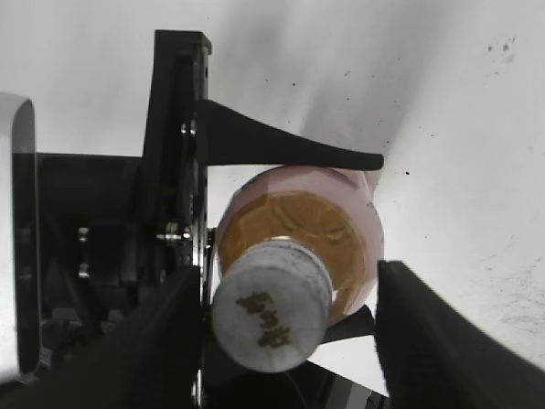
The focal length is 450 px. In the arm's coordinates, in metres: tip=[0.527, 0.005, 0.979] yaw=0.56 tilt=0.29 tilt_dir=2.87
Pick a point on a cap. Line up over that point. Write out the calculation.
Cap: pixel (272, 316)
Where the gripper would land: (290, 296)
Offset right in the picture: about -0.002 m
Offset up in the picture: about 0.000 m
Picture right, in the arm's axes = (cos(yaw), sin(yaw)) = (cos(0.56), sin(0.56)) = (0.847, 0.531)
Picture up, in the arm's axes = (-sin(yaw), cos(yaw)) = (-0.531, 0.847)
Move = offset right * picture right + offset up * picture up = -0.002 * (0.847, 0.531) + 0.000 * (-0.531, 0.847) = (-0.002, -0.001) m
Target = tip + move = (0.527, 0.005) + (-0.002, -0.001) = (0.525, 0.004) m
Length of the move = sqrt((-0.002)^2 + (-0.001)^2) = 0.002 m
Already lined up (within 0.02 m)? 0.002 < 0.02, so yes
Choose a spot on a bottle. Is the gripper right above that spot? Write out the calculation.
Bottle: pixel (302, 224)
Where the gripper would land: (290, 296)
Offset right in the picture: about -0.001 m
Offset up in the picture: about 0.014 m
Picture right, in the arm's axes = (cos(yaw), sin(yaw)) = (cos(0.56), sin(0.56)) = (0.847, 0.531)
Picture up, in the arm's axes = (-sin(yaw), cos(yaw)) = (-0.531, 0.847)
Move = offset right * picture right + offset up * picture up = -0.001 * (0.847, 0.531) + 0.014 * (-0.531, 0.847) = (-0.008, 0.011) m
Target = tip + move = (0.527, 0.005) + (-0.008, 0.011) = (0.519, 0.016) m
Length of the move = sqrt((-0.008)^2 + 0.011^2) = 0.014 m
Lined up (within 0.02 m)? 0.014 < 0.02, so yes
